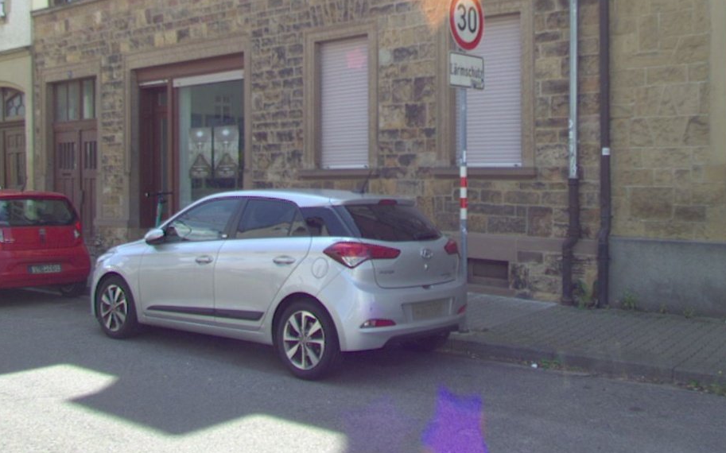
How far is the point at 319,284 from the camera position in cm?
607

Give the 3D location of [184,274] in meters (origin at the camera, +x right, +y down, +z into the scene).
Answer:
(-1.60, 0.41, 7.12)

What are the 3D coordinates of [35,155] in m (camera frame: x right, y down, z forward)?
(-6.72, -1.42, 16.15)

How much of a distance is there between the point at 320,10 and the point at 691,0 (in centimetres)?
511

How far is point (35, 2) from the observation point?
15.9m

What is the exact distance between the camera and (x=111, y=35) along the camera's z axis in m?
14.3

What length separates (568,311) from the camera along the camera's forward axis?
879cm

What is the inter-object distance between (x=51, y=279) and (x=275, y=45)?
454 centimetres

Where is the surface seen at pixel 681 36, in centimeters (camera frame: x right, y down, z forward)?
(330, -192, 815)

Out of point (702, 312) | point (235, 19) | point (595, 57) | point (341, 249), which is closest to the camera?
point (341, 249)

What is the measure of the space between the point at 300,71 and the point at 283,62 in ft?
1.34

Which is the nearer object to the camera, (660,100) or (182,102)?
(660,100)

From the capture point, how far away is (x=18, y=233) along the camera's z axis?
999cm

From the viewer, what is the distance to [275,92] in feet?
38.9

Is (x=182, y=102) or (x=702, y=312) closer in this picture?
(x=702, y=312)

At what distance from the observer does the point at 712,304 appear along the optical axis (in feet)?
26.6

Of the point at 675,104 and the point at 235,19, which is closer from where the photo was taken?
the point at 675,104

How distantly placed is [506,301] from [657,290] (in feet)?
5.52

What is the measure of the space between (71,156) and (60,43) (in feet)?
7.30

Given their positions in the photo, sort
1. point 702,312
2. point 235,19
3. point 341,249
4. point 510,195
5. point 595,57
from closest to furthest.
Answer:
1. point 341,249
2. point 702,312
3. point 595,57
4. point 510,195
5. point 235,19

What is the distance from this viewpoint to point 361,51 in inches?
431

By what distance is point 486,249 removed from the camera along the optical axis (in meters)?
9.62

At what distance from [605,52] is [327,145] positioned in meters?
4.36
